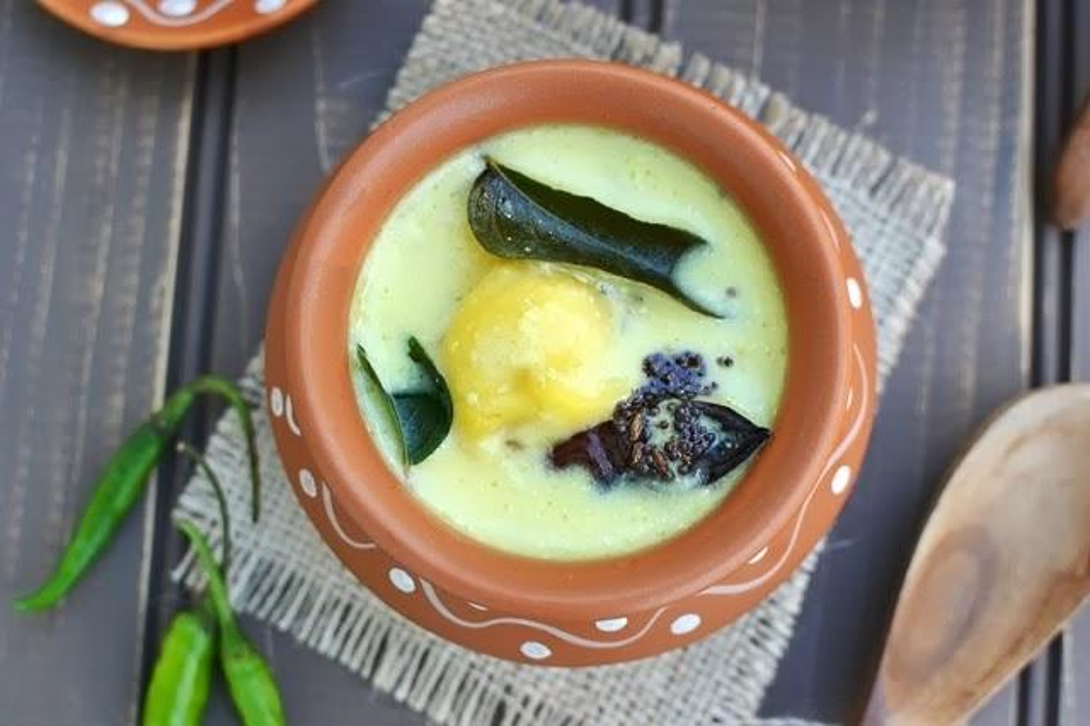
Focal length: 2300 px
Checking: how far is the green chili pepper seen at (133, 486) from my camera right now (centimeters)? 56.0
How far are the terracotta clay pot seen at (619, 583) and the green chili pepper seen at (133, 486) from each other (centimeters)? 14.3
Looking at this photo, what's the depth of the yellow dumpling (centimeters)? 47.5
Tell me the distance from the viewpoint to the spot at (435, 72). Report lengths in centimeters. 58.0
